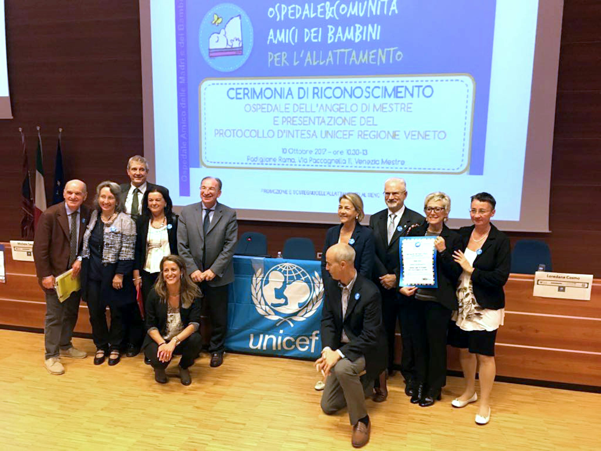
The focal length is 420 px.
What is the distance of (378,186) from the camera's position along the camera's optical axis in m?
4.46

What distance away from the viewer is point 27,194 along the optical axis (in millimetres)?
5430

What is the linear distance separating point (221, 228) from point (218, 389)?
1.21m

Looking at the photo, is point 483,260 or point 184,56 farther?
point 184,56

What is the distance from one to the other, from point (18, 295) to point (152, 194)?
1.94 meters

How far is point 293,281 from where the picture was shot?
344 cm

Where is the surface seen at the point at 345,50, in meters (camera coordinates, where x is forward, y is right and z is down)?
(4.30, 0.46, -1.79)

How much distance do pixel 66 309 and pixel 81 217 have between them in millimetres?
780

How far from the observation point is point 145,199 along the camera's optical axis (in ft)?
11.4

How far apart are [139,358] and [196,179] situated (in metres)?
2.15

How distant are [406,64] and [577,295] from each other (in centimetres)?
259

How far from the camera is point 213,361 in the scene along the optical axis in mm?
3447

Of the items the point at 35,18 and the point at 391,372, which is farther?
the point at 35,18

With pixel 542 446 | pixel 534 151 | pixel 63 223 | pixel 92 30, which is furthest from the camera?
pixel 92 30

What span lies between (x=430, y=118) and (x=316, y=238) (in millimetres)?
1792

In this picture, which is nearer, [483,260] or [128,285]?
[483,260]

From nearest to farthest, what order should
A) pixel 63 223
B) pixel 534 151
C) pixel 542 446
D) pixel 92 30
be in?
pixel 542 446 → pixel 63 223 → pixel 534 151 → pixel 92 30

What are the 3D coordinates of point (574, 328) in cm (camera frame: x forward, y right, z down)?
(309, 202, 76)

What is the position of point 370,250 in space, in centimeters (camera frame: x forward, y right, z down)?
(294, 49, 17)

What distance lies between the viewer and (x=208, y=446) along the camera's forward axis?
244 cm

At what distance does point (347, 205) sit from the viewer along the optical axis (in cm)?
292

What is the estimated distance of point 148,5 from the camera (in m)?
4.69

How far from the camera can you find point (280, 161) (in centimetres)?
468
